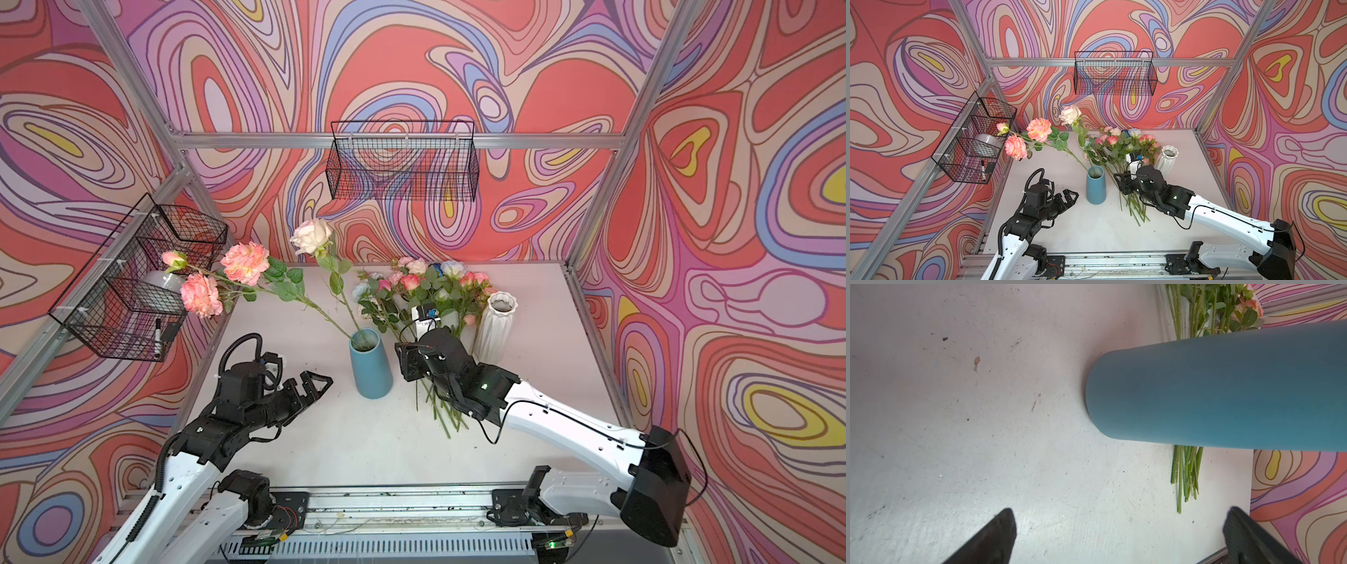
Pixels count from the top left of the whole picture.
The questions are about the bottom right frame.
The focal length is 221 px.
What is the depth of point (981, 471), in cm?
17.6
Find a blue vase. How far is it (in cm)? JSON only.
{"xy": [1233, 387], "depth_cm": 13.9}
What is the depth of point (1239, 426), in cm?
14.4
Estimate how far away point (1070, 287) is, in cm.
23.5
